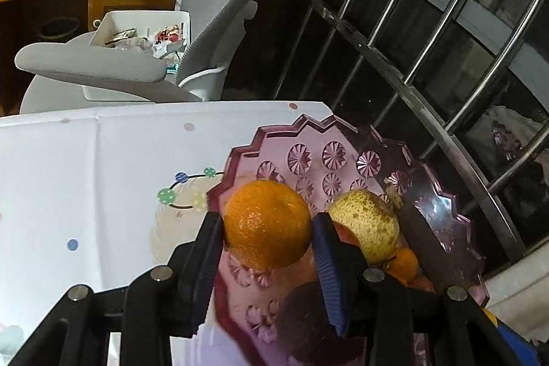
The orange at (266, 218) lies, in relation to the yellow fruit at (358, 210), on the left side of it in the image.
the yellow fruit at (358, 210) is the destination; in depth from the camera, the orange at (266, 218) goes farther
